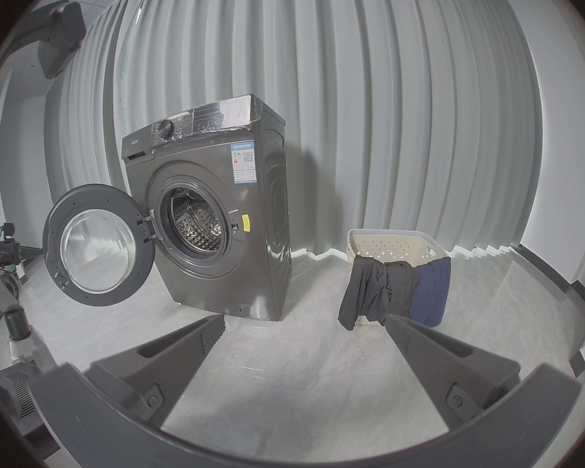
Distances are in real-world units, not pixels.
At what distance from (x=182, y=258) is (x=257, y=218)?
0.40m

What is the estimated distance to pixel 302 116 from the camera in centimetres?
83.2

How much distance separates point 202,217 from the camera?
88.3 centimetres

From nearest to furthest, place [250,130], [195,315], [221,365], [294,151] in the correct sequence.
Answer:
1. [250,130]
2. [221,365]
3. [195,315]
4. [294,151]

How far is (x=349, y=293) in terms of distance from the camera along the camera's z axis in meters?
0.55

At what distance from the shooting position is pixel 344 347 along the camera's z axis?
23.33 inches

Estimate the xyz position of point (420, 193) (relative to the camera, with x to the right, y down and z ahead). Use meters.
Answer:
(0.772, -0.244, 0.883)

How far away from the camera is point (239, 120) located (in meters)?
0.39

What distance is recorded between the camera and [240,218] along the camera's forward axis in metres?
0.52

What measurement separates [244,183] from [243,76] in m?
0.79

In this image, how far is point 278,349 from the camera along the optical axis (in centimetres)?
60.7

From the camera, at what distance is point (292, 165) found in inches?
36.25

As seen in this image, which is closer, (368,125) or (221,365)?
(221,365)

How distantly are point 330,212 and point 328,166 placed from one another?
0.28m

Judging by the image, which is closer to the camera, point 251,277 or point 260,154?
point 260,154

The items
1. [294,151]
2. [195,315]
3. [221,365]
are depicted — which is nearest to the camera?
[221,365]

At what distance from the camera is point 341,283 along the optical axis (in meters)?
0.94

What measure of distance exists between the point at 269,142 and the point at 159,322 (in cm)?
96.1

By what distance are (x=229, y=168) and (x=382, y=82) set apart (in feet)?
3.08

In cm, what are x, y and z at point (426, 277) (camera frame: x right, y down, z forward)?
(44.3, 14.9, 47.6)

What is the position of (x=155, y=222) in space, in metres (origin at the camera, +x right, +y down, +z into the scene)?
(-0.551, -0.043, 0.596)

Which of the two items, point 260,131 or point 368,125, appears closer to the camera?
point 260,131

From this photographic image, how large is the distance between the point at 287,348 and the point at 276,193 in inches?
23.53
